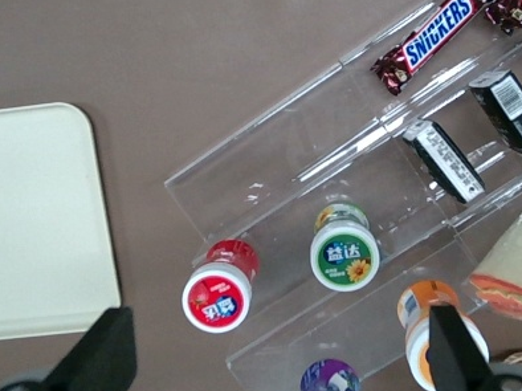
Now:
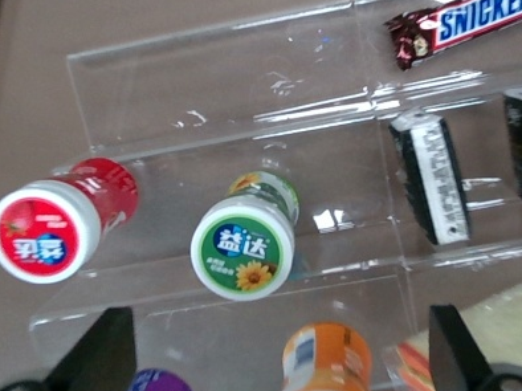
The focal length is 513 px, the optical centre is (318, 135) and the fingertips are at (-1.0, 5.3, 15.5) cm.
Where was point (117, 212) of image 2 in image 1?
[250, 270]
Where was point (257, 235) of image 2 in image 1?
[350, 243]
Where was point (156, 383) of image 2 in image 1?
[325, 367]
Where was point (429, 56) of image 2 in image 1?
[410, 78]
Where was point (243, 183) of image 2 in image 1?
[323, 217]
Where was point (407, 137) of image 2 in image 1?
[416, 142]
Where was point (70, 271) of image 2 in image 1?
[243, 314]
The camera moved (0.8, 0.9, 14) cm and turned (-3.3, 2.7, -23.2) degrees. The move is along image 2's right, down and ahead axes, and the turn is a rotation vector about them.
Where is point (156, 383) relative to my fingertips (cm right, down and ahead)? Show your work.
Same point in image 1: (325, 367)
Lens distortion: small
Corrected for the turn = (325, 367) rotated by (3.3, -2.7, 23.2) degrees = (217, 314)
Parallax in y = 314 - 383 = -69 px
Pixels from centre = 314 - 135 = 179 px
Depth = (focal length · move down - pixels from centre · move ahead) / parallax = (513 · 0.9 - 179 · 14) / (-69) = (461.7 - 2506) / (-69) = -2044.3 / (-69) = 29.6 cm
Right of the camera ≈ -9.5 cm
Down from the camera ≈ 14.5 cm
From the fingertips = (right, down, depth) - fingertips = (-9.5, 14.5, 29.6) - (-1.0, 5.3, 15.5) = (-8.5, 9.2, 14.1) cm
Between the fingers? no
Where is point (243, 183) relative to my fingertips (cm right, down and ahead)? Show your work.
Same point in image 1: (323, 217)
Lens distortion: small
Corrected for the turn = (323, 217) rotated by (3.3, -2.7, 23.2) degrees = (273, 178)
Parallax in x = 273 - 243 = 30 px
Pixels from centre = 273 - 318 = -45 px
Depth = (focal length · move right - pixels from centre · move ahead) / parallax = (513 · 0.8 - (-45) · 14) / 30 = (410.4 - (-630)) / 30 = 1040.4 / 30 = 34.7 cm
Right of the camera = (x - centre x) · depth / focal length = (243 - 318) · 34.7 / 513 = -5.1 cm
Down from the camera = (y - centre y) · depth / focal length = (183 - 135) · 34.7 / 513 = 3.2 cm
From the fingertips = (right, down, depth) - fingertips = (-5.1, 3.2, 34.7) - (-1.0, 5.3, 15.5) = (-4.1, -2.1, 19.2) cm
Between the fingers? no
